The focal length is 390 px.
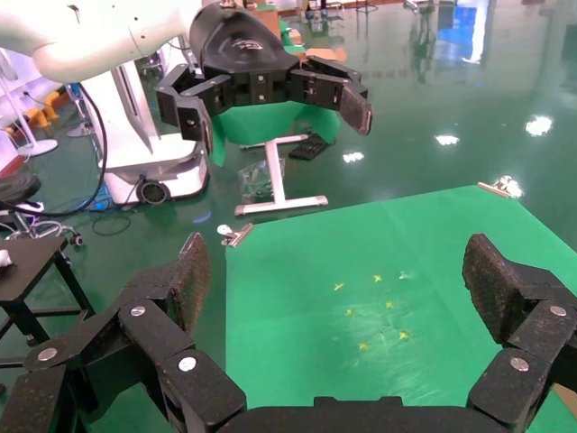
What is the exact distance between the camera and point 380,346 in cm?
53.5

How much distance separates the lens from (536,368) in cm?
7.5

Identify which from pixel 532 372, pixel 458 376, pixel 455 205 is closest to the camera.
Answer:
pixel 532 372

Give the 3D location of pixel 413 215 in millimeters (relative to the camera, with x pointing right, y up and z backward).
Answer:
(259, 3, -801)

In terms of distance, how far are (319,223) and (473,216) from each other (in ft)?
1.035

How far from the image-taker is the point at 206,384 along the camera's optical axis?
0.251ft

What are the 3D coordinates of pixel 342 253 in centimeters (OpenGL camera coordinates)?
(9.8, -6.6, -70.9)

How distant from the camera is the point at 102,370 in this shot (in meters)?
0.092

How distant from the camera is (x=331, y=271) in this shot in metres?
0.670

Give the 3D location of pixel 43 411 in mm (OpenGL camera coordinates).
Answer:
(-44, -35, -72)

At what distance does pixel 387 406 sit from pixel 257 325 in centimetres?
53.4

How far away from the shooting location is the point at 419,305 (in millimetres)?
593

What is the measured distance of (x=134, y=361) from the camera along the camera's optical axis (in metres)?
0.099

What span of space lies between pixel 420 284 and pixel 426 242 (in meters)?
0.120

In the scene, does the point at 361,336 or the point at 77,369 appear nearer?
the point at 77,369

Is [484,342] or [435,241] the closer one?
[484,342]

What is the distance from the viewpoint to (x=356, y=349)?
21.01 inches

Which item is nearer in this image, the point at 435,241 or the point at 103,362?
the point at 103,362

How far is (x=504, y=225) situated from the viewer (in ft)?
2.470

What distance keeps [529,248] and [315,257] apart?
1.279 ft

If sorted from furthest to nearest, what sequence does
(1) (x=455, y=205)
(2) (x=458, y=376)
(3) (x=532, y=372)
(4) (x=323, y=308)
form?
1. (1) (x=455, y=205)
2. (4) (x=323, y=308)
3. (2) (x=458, y=376)
4. (3) (x=532, y=372)

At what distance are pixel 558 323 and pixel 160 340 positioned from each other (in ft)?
0.302

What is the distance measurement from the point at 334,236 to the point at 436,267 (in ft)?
0.643
